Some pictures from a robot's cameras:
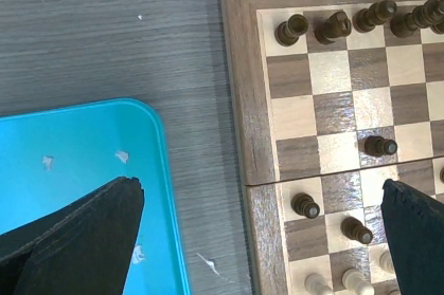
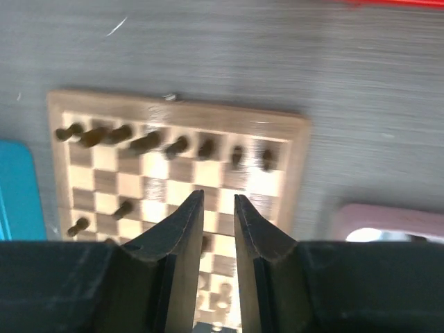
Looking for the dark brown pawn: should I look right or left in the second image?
left
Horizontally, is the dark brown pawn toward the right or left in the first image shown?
right
